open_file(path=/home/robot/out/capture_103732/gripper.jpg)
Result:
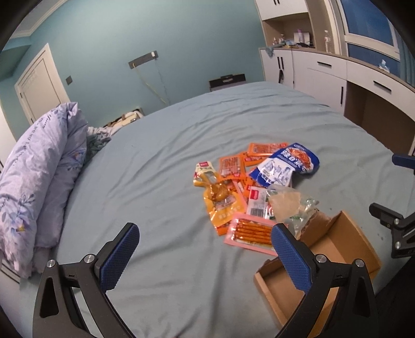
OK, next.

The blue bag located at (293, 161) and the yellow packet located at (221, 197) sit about 178 mm from each other.
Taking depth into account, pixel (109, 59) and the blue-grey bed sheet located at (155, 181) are 1942 mm apart.
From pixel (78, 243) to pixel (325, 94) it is 1702 mm.
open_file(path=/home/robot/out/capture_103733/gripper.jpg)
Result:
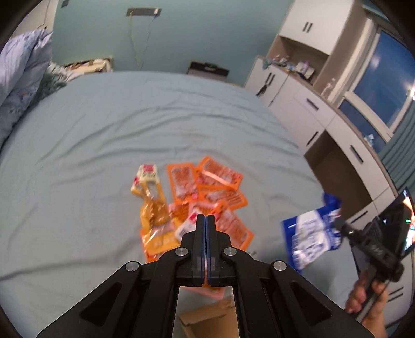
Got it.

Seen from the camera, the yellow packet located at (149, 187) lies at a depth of 312 mm.
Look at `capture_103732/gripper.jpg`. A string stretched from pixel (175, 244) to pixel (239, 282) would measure 142 mm.
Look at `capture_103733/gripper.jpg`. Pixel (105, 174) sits 305 mm from the camera.
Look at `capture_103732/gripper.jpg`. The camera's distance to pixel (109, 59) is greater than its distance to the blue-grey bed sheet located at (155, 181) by 820 mm.
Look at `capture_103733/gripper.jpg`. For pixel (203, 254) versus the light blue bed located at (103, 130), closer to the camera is pixel (203, 254).
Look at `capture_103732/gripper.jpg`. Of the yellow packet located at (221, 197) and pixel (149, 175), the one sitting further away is pixel (149, 175).
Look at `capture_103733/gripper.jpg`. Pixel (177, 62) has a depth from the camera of 1421 mm.
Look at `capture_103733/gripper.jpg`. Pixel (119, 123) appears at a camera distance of 411 mm.
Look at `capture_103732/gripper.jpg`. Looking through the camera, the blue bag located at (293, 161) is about 312 mm away.
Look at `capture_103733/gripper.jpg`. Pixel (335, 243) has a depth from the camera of 137 mm.
